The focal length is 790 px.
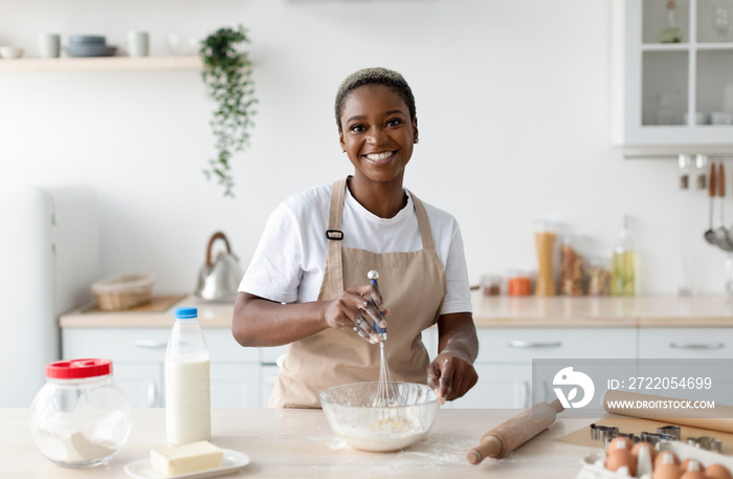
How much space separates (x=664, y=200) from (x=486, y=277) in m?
0.82

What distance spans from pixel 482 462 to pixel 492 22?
235 centimetres

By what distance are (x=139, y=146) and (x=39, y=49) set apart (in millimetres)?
566

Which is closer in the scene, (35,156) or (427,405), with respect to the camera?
(427,405)

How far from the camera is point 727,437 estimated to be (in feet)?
4.57

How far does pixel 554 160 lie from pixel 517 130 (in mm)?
200

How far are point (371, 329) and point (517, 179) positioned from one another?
2.04m

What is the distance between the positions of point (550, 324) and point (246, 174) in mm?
1406

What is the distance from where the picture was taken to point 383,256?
1781 mm

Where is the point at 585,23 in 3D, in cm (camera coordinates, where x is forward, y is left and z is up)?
(323, -90, 89)

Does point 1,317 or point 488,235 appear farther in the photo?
point 488,235

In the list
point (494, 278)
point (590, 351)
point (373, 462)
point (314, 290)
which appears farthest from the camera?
point (494, 278)

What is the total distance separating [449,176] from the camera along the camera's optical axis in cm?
331

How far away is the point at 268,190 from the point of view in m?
3.33

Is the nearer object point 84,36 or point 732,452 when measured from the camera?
point 732,452

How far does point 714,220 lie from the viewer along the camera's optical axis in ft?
10.8

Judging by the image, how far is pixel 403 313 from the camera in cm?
177

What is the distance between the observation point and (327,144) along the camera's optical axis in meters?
3.30

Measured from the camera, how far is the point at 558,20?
127 inches

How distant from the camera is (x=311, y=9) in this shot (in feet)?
10.7

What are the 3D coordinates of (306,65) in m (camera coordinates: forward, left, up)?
(3.28, 0.25, 0.72)

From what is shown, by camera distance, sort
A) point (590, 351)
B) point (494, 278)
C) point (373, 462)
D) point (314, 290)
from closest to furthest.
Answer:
point (373, 462), point (314, 290), point (590, 351), point (494, 278)

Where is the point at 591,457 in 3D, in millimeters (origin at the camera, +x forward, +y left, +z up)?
(1144, -326, -316)
